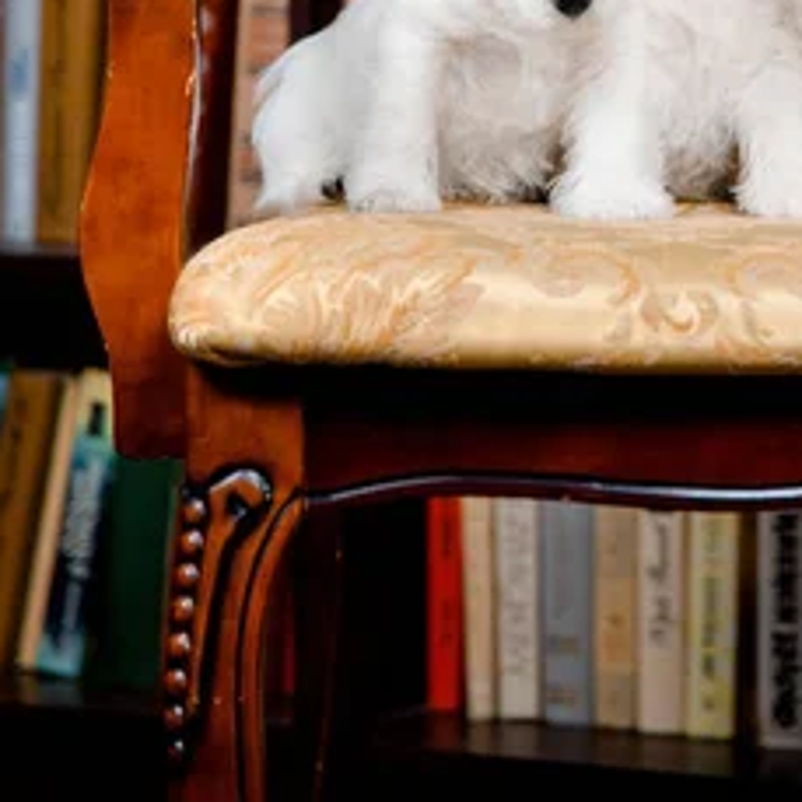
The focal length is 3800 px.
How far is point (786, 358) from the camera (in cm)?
165.4
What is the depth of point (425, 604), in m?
2.406
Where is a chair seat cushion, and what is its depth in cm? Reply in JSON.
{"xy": [709, 288], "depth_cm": 165.8}
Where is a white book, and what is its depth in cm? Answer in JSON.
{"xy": [520, 607], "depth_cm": 235.5}
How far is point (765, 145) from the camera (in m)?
1.846
